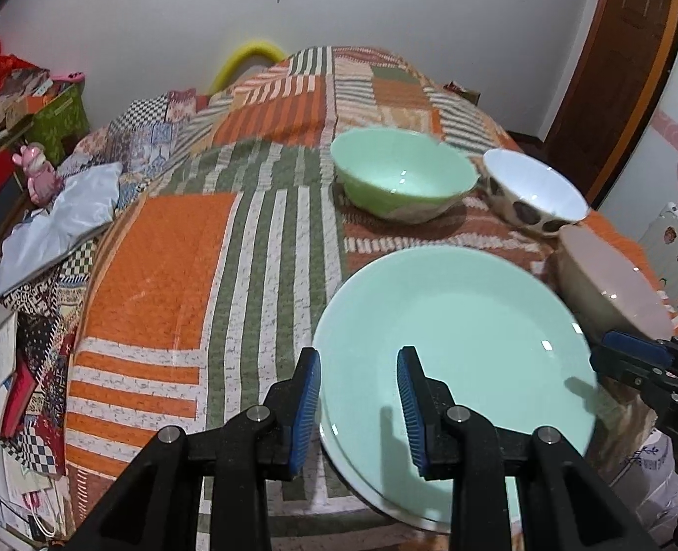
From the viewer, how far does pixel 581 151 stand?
1494 mm

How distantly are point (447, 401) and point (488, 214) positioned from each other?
0.888 feet

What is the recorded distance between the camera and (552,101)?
1.62 meters

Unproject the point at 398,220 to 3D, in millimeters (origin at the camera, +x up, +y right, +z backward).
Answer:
(49, 53, -267)

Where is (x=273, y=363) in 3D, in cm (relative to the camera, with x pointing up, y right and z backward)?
(-5.6, -4.2, -18.5)

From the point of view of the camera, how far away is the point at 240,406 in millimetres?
167

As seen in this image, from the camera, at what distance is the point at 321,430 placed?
13.7 centimetres

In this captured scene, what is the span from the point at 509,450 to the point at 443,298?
0.483 ft

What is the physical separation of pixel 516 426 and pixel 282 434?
0.485 feet

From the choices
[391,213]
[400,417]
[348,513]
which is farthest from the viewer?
[391,213]

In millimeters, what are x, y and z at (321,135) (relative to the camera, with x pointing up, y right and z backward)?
(205, -29, -410)

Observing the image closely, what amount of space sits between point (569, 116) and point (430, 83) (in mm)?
1846

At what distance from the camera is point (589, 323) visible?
0.17 meters

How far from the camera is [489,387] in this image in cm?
16.3

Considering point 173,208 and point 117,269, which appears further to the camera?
point 173,208

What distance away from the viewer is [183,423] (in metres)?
0.15

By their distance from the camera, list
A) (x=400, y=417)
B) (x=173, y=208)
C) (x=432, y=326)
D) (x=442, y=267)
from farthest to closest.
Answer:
(x=173, y=208) > (x=442, y=267) > (x=432, y=326) > (x=400, y=417)

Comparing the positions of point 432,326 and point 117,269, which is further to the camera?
point 117,269

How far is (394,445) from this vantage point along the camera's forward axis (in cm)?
13.8

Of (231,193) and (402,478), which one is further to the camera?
(231,193)

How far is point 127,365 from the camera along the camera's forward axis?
0.17 meters

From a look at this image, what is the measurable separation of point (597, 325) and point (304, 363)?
0.22 metres

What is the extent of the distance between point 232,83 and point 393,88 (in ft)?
3.78
